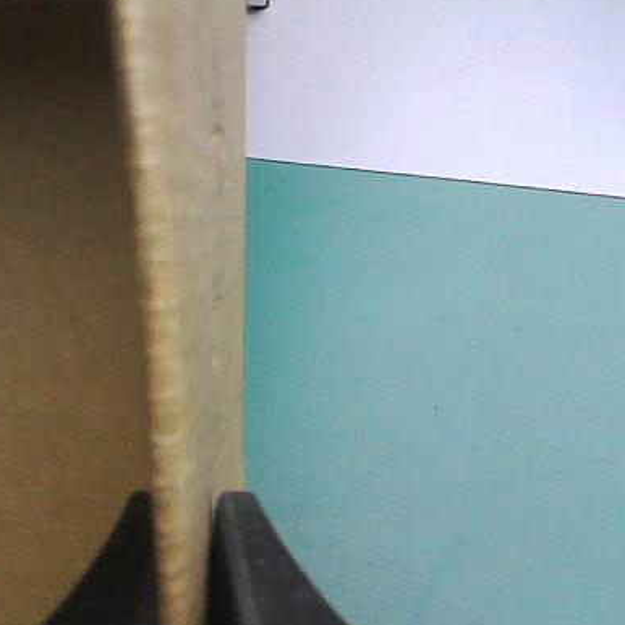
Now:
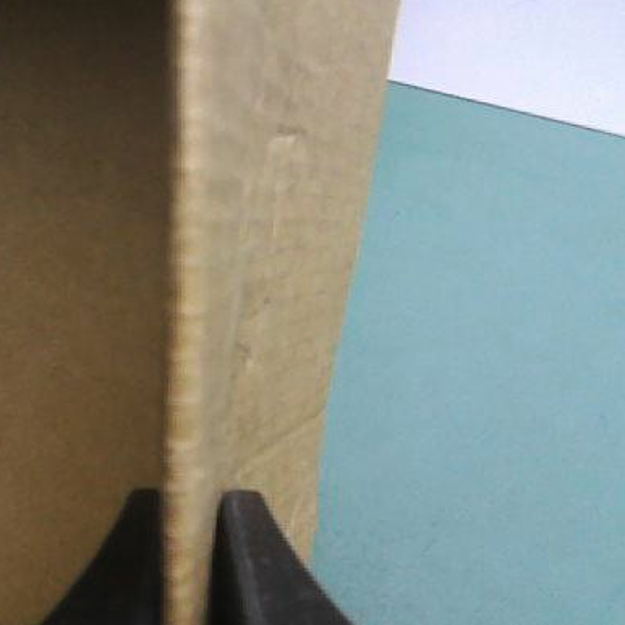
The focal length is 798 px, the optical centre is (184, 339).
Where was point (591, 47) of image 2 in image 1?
[416, 110]
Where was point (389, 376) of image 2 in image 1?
[260, 396]
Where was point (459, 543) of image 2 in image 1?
[319, 524]
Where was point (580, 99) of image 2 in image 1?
[408, 153]
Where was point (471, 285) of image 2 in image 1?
[325, 314]
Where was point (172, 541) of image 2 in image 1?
moved
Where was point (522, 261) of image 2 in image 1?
[365, 289]
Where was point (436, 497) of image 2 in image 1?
[300, 489]
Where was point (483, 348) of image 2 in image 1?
[336, 364]
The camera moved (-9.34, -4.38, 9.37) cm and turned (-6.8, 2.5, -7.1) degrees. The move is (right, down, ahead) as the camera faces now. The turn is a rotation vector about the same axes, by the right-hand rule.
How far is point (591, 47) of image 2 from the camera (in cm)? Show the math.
Same point in image 1: (416, 110)
Lens distortion: small
With the camera's turn undone = (416, 110) rotated by (6.8, -2.5, 7.1) degrees = (420, 37)
Disparity in x = 420 - 591 = -171 px
Pixels from centre = 420 - 184 = 236 px
Depth = (focal length * move right - pixels from centre * move ahead) / disparity = (798 * (-9.34) - 236 * 9.37) / (-171) = (-7453.32 - 2211.32) / (-171) = -9664.64 / (-171) = 56.5 cm
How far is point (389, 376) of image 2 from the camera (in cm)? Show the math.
Same point in image 1: (260, 396)
Lens distortion: small
With the camera's turn undone = (260, 396) rotated by (6.8, -2.5, 7.1) degrees = (223, 308)
Disparity in x = 223 - 389 = -166 px
Pixels from centre = 223 - 184 = 39 px
Depth = (focal length * move right - pixels from centre * move ahead) / disparity = (798 * (-9.34) - 39 * 9.37) / (-166) = (-7453.32 - 365.43) / (-166) = -7818.75 / (-166) = 47.1 cm
